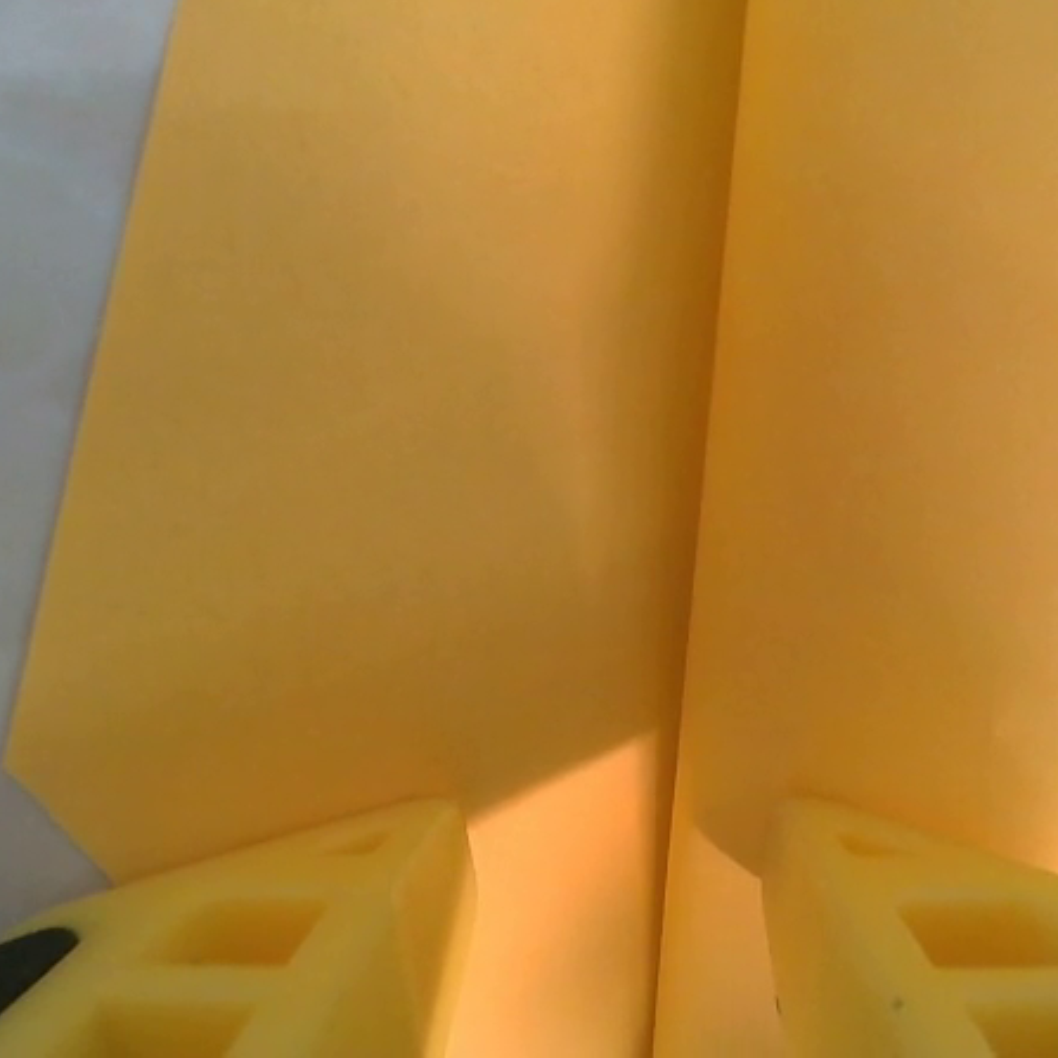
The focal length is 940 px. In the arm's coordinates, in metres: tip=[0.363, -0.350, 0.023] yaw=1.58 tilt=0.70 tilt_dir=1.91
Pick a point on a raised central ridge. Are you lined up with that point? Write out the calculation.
Raised central ridge: pixel (718, 278)
Spot straight below the gripper: (580, 815)
Gap right in the picture ≈ 0.020 m
Gap up in the picture ≈ 0.055 m
Picture right, in the arm's axes = (cos(yaw), sin(yaw)) = (cos(1.58), sin(1.58)) = (-0.009, 1.000)
Picture up, in the arm's axes = (-sin(yaw), cos(yaw)) = (-1.000, -0.009)
Move = gap right · picture right + gap up · picture up = 0.020 · (-0.009, 1.000) + 0.055 · (-1.000, -0.009) = (-0.055, 0.020) m
Target = tip + move = (0.363, -0.350) + (-0.055, 0.020) = (0.308, -0.330) m
Length of the move = √((-0.055)² + 0.020²) = 0.059 m
Lined up (within 0.02 m)? 0.059 ≥ 0.02, so no
